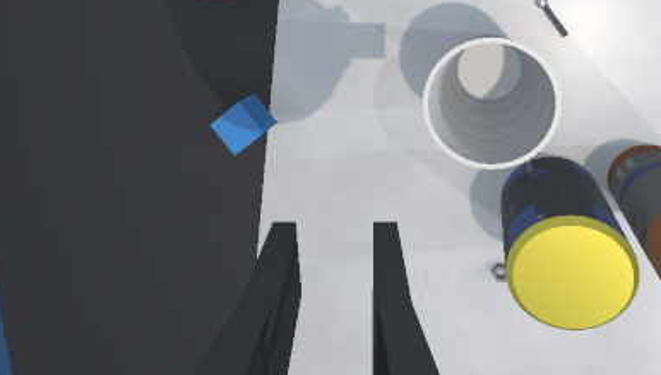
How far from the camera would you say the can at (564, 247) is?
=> Along the camera's viewing axis, the can at (564, 247) is 0.301 m out.
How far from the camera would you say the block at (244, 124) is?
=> Along the camera's viewing axis, the block at (244, 124) is 0.419 m out.
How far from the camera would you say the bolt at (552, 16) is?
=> Along the camera's viewing axis, the bolt at (552, 16) is 0.346 m out.
